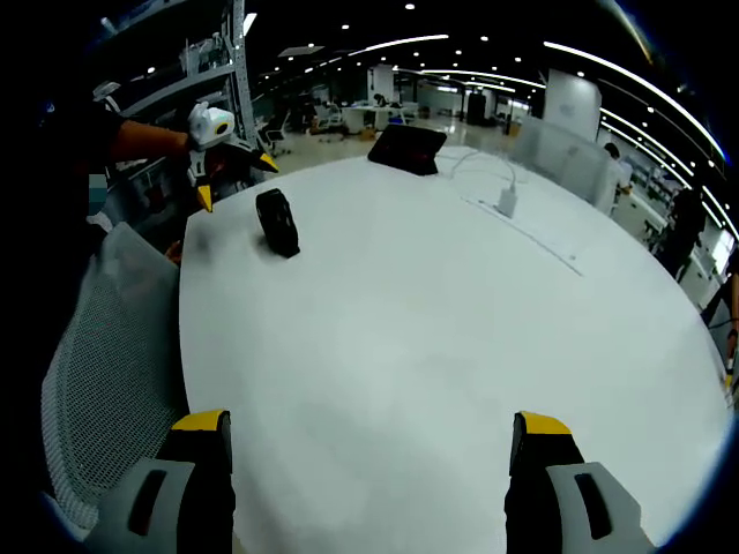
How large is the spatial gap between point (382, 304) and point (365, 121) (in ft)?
14.299

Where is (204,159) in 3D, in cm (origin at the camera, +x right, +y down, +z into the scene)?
(-28.9, -23.0, 30.2)

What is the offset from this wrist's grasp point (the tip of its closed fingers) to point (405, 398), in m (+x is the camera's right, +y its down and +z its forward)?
(0.025, 0.032, 0.076)

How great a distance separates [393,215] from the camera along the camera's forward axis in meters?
0.409

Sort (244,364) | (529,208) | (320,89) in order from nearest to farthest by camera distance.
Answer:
(244,364), (529,208), (320,89)

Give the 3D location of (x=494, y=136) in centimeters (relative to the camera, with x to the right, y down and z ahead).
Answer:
(231.7, -297.2, 352.2)

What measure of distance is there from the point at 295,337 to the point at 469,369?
7.17 inches

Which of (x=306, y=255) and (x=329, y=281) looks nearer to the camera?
(x=329, y=281)

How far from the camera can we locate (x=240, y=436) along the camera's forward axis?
0.173 meters

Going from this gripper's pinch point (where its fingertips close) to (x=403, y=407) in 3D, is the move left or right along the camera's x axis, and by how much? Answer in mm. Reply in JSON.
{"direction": "right", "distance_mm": 23}

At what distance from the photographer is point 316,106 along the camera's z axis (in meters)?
3.743

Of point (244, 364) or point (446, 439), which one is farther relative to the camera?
point (244, 364)

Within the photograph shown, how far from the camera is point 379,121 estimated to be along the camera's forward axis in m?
3.461

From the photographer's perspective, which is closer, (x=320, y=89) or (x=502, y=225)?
(x=502, y=225)

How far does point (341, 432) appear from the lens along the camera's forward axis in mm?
182

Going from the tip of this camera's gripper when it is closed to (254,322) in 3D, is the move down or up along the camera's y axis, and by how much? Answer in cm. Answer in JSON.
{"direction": "up", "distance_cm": 2.7}

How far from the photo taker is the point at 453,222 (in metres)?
0.394

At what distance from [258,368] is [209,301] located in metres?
0.149

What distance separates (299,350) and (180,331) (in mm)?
188

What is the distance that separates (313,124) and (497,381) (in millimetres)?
5188

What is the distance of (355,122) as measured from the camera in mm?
3459

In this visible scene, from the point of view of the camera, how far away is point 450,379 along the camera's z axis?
21.2cm

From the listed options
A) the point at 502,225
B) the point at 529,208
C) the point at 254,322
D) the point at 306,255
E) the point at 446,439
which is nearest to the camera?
the point at 446,439

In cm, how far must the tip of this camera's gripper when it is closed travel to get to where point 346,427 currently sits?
8.4

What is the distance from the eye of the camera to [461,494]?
0.451ft

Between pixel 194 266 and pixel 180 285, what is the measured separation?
0.049 m

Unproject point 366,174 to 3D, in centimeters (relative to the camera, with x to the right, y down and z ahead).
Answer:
(-1.5, -29.1, 55.1)
